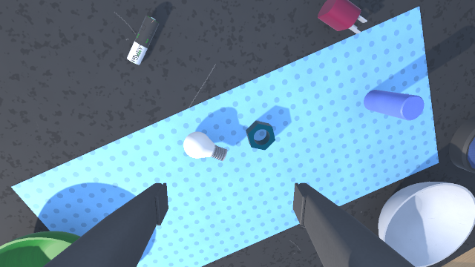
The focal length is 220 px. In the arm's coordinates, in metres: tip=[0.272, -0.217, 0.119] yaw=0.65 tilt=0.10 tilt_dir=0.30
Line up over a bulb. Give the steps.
Bulb: pixel (202, 147)
Where the gripper would land: (218, 120)
Error right in the picture ≈ -0.020 m
Error up in the picture ≈ -0.024 m
Picture right, in the arm's axes = (cos(yaw), sin(yaw)) = (cos(0.65), sin(0.65)) = (0.796, 0.605)
Picture up, in the arm's axes = (-sin(yaw), cos(yaw)) = (-0.605, 0.796)
Move = error right × picture right + error up × picture up = -0.020 × (0.796, 0.605) + (-0.024) × (-0.605, 0.796) = (-0.001, -0.031) m
Target = tip + move = (0.272, -0.217) + (-0.001, -0.031) = (0.271, -0.248) m
Length of the move = √((-0.001)² + (-0.031)²) = 0.031 m
Lined up to begin with (within 0.02 m)? 0.031 ≥ 0.02, so no
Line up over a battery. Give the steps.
Battery: pixel (142, 40)
Where the gripper would land: (218, 120)
Error right in the picture ≈ -0.080 m
Error up in the picture ≈ 0.092 m
Picture right, in the arm's axes = (cos(yaw), sin(yaw)) = (cos(0.65), sin(0.65)) = (0.796, 0.605)
Picture up, in the arm's axes = (-sin(yaw), cos(yaw)) = (-0.605, 0.796)
Move = error right × picture right + error up × picture up = -0.080 × (0.796, 0.605) + 0.092 × (-0.605, 0.796) = (-0.119, 0.025) m
Target = tip + move = (0.272, -0.217) + (-0.119, 0.025) = (0.153, -0.192) m
Length of the move = √((-0.119)² + 0.025²) = 0.122 m
Lined up to begin with (within 0.02 m)? 0.122 ≥ 0.02, so no
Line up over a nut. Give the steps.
Nut: pixel (263, 142)
Where the gripper would land: (218, 120)
Error right in the picture ≈ 0.057 m
Error up in the picture ≈ -0.027 m
Picture right, in the arm's axes = (cos(yaw), sin(yaw)) = (cos(0.65), sin(0.65)) = (0.796, 0.605)
Picture up, in the arm's axes = (-sin(yaw), cos(yaw)) = (-0.605, 0.796)
Move = error right × picture right + error up × picture up = 0.057 × (0.796, 0.605) + (-0.027) × (-0.605, 0.796) = (0.062, 0.013) m
Target = tip + move = (0.272, -0.217) + (0.062, 0.013) = (0.334, -0.204) m
Length of the move = √(0.062² + 0.013²) = 0.063 m
Lined up to begin with (within 0.02 m)? 0.063 ≥ 0.02, so no
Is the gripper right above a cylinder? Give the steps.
Cylinder: pixel (394, 104)
Where the gripper would land: (218, 120)
Error right in the picture ≈ 0.194 m
Error up in the picture ≈ 0.027 m
Picture right, in the arm's axes = (cos(yaw), sin(yaw)) = (cos(0.65), sin(0.65)) = (0.796, 0.605)
Picture up, in the arm's axes = (-sin(yaw), cos(yaw)) = (-0.605, 0.796)
Move = error right × picture right + error up × picture up = 0.194 × (0.796, 0.605) + 0.027 × (-0.605, 0.796) = (0.138, 0.139) m
Target = tip + move = (0.272, -0.217) + (0.138, 0.139) = (0.410, -0.078) m
Length of the move = √(0.138² + 0.139²) = 0.196 m
Lined up (within 0.02 m)? 0.196 ≥ 0.02, so no
